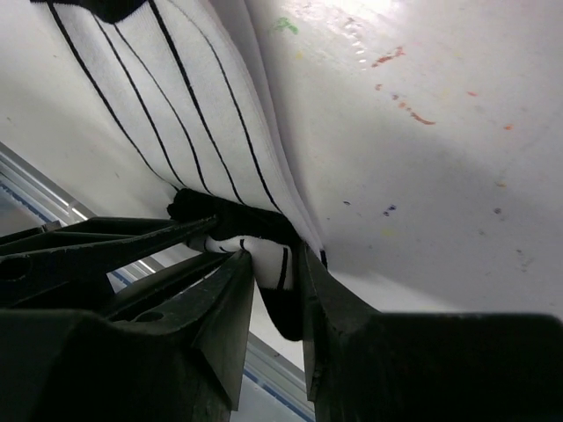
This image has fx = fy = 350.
| farther object (the surface at [549, 119] | the surface at [194, 128]) | surface at [194, 128] |
| the surface at [342, 223] range from camera (mm) | 139 |
| the surface at [488, 180] range from camera (mm) | 97 |
| the surface at [335, 178] depth (from camera) (mm) | 126 |
